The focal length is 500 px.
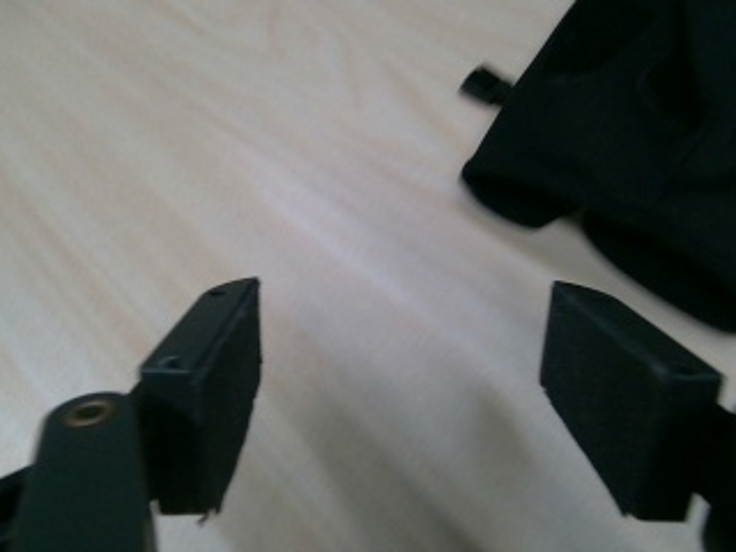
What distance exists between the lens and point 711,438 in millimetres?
66

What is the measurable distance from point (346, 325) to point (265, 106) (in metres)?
0.09

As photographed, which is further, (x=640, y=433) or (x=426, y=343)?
(x=426, y=343)

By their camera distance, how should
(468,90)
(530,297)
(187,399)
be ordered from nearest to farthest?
(187,399), (530,297), (468,90)

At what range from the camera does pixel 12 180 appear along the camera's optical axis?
159 millimetres

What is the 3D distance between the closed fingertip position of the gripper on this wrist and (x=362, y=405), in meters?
0.03

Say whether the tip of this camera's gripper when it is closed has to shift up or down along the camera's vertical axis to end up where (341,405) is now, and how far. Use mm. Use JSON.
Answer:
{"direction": "down", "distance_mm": 26}

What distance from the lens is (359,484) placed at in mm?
116

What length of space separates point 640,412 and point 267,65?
167 mm

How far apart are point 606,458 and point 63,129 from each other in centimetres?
18.7

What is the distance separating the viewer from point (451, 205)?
153 millimetres

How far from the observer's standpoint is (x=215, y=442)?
69 mm

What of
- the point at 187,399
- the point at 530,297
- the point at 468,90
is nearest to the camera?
the point at 187,399

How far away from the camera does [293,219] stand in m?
0.15

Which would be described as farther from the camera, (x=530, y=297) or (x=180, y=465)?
(x=530, y=297)

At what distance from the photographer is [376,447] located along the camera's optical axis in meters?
0.12

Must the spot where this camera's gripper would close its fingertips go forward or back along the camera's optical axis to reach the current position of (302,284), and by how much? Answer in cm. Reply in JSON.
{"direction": "forward", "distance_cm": 2.9}

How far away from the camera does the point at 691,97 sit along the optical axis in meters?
0.15

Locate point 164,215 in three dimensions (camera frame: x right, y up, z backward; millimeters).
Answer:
(-63, 19, -152)

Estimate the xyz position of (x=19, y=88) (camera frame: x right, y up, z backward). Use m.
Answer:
(-0.129, 0.069, -0.179)

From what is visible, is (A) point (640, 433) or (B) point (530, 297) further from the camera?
(B) point (530, 297)

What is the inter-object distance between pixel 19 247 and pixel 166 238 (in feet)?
0.15

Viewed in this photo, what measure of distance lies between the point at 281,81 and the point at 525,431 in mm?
140

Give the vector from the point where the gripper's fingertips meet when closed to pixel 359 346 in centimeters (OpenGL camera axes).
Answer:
(-0.8, -1.2, -2.0)

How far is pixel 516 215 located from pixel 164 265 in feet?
0.34

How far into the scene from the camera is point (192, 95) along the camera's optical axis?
0.578 ft

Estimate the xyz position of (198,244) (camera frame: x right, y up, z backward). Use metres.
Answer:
(-0.050, 0.009, -0.147)
